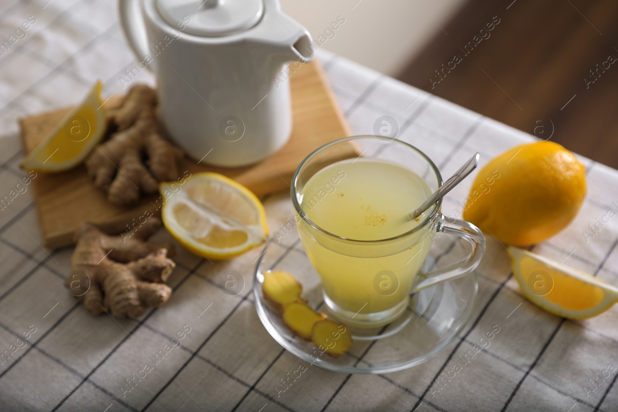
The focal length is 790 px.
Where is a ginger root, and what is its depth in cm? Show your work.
Position in the image: (133, 151)
Opposite edges: (123, 204), (146, 86)
Apparent span = sqrt((146 - 123)^2 + (204 - 86)^2) = 120 px
Actual span: about 8.7 cm
Depth = focal length * actual span / apparent span = 790 * 8.7 / 120 = 57.3 cm
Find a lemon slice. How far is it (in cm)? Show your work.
Position in the image: (213, 216)
Opposite edges: (159, 189), (266, 234)
Apparent span = sqrt((266 - 159)^2 + (234 - 189)^2) = 116 px
Actual span: about 7.9 cm
Depth = focal length * actual span / apparent span = 790 * 7.9 / 116 = 53.8 cm
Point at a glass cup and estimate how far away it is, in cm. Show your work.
Position in the image: (386, 260)
Opposite edges: (356, 136), (395, 317)
Apparent span = sqrt((395 - 356)^2 + (317 - 136)^2) = 185 px
Actual span: about 11.0 cm
Depth = focal length * actual span / apparent span = 790 * 11.0 / 185 = 47.0 cm
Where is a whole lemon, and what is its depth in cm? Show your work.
Position in the image: (527, 193)
Opposite edges: (468, 220), (583, 166)
Apparent span = sqrt((583 - 468)^2 + (220 - 166)^2) = 127 px
Actual span: about 8.1 cm
Depth = focal length * actual span / apparent span = 790 * 8.1 / 127 = 50.4 cm
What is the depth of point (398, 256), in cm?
45.0
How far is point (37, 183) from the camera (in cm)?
58.1
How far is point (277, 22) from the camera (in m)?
0.515
